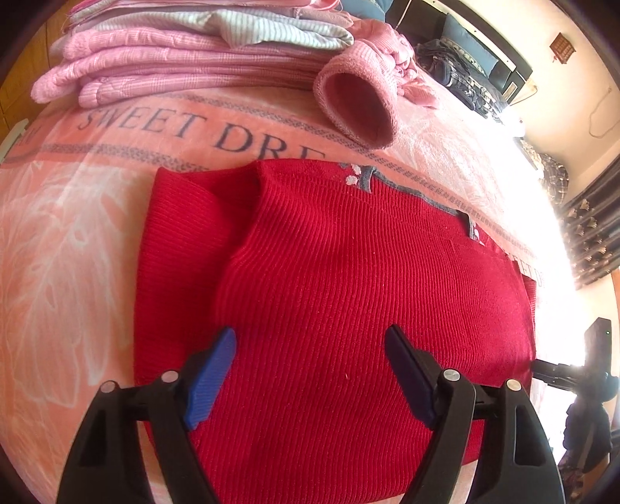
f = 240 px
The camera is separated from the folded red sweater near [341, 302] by 5.9 inches.
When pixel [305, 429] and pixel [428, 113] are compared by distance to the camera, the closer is pixel [305, 429].
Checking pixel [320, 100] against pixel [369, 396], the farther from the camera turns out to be pixel [320, 100].
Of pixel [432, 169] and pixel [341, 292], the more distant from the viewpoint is pixel [432, 169].
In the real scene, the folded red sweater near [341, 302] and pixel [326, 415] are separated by 2.9 inches, point to point.
